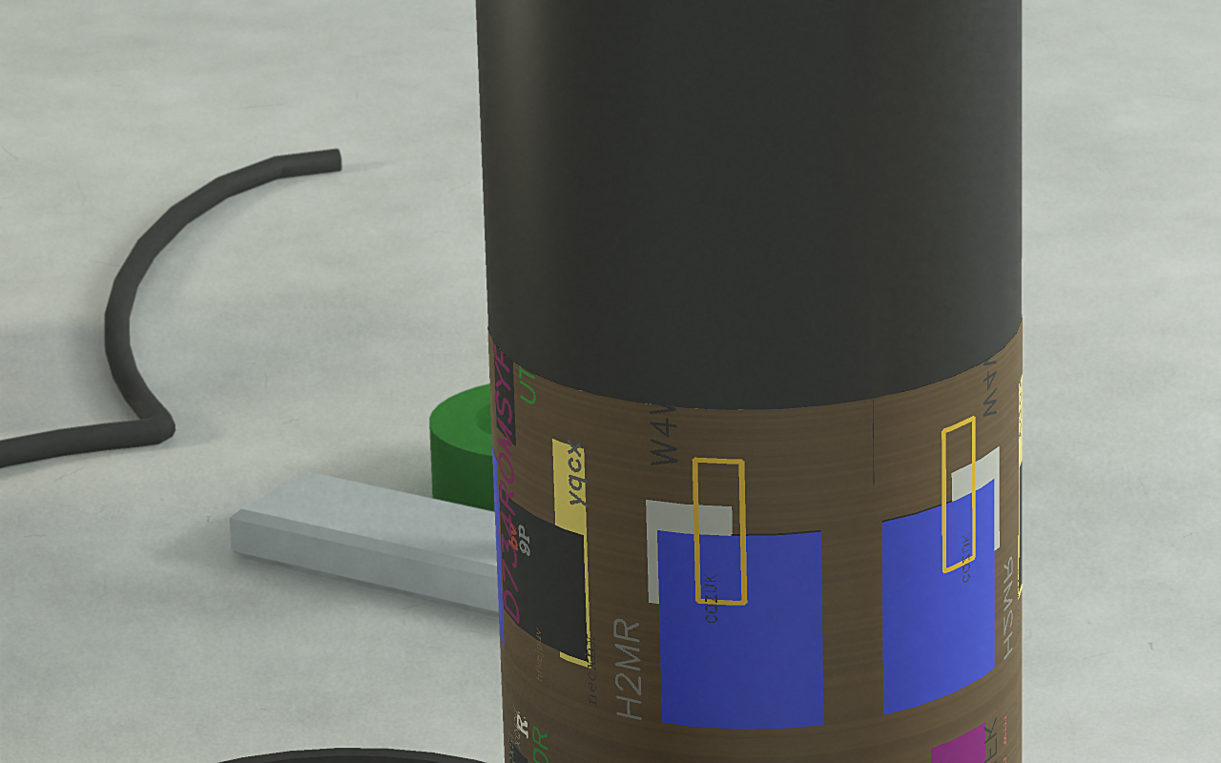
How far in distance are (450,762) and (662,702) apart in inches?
1.59

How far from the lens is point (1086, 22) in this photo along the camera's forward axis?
1.516 metres

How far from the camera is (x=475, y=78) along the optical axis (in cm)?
147.9

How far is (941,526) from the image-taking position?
0.799 metres

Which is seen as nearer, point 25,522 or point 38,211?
point 25,522

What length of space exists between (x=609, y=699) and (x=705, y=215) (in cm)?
8.7

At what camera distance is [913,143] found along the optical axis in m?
0.773

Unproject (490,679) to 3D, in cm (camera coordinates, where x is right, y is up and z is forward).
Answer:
(-2.6, -6.4, 106.8)

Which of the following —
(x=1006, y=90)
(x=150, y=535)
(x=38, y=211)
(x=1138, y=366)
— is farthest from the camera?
(x=38, y=211)

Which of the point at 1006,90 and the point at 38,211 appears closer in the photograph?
the point at 1006,90

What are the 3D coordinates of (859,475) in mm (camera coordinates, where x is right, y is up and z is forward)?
(39, -15, 788)

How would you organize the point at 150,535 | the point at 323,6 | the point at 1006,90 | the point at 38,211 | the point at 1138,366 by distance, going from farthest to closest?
the point at 323,6 > the point at 38,211 > the point at 1138,366 > the point at 150,535 > the point at 1006,90

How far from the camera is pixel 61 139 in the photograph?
143.4 centimetres

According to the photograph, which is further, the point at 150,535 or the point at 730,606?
the point at 150,535

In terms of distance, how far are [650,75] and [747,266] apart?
0.111ft

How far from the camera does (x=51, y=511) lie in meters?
1.165

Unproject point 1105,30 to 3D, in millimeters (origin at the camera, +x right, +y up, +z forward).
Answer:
(150, 106, 1507)

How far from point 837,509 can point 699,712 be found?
1.62 inches

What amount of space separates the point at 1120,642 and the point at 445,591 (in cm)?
14.9

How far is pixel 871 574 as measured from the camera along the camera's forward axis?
0.794m

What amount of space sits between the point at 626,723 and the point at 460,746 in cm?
23.3

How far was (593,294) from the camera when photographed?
0.783 m

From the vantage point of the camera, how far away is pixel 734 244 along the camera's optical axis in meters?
0.771
